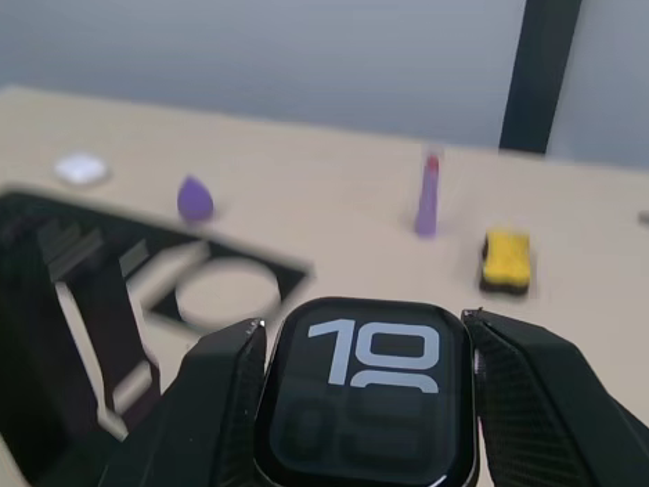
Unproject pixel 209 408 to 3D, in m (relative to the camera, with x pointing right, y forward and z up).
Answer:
(-0.014, 0.067, -0.021)

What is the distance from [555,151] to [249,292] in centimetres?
55.0

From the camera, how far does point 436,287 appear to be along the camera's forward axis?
17.18 inches

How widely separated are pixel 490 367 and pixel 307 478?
35 millimetres

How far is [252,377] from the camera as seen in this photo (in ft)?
0.275

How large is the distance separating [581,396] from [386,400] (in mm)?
29

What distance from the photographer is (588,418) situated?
0.063 meters

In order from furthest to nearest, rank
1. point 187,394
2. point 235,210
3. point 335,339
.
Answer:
point 235,210, point 335,339, point 187,394

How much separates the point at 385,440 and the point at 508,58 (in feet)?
2.424

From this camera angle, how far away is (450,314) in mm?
100

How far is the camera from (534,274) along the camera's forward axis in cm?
44.8

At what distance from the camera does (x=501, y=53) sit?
72.7 cm

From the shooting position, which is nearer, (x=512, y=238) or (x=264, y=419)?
(x=264, y=419)

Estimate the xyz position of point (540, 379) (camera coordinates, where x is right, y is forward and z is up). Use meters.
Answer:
(0.028, 0.070, -0.018)

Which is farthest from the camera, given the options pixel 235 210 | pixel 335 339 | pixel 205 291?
pixel 235 210

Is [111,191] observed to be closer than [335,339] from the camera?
No

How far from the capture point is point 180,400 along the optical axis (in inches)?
2.70

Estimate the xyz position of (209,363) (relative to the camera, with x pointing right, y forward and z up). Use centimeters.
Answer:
(-1.7, 7.7, -1.7)

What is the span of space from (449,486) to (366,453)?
0.012m

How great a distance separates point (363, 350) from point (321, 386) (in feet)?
0.033

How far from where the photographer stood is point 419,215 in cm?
49.4

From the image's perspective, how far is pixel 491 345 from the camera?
0.088 m

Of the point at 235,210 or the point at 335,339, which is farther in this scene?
the point at 235,210
